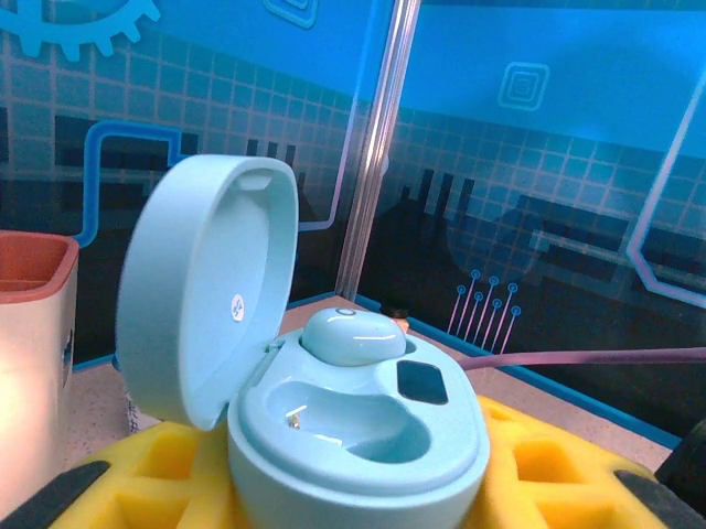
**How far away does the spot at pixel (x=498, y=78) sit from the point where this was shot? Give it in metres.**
0.759

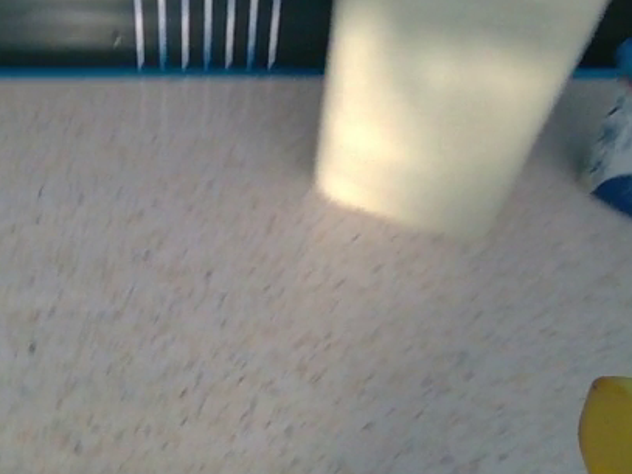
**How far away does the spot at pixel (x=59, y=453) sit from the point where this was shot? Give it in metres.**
0.252

